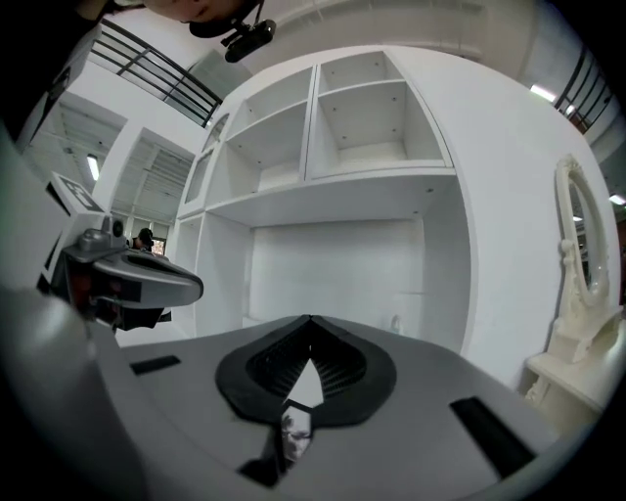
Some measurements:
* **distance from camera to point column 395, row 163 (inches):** 8.7
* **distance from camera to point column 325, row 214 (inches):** 17.8
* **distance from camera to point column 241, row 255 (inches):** 24.3
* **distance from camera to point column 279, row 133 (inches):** 18.8
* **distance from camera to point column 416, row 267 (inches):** 15.7
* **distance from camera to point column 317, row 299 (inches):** 20.3
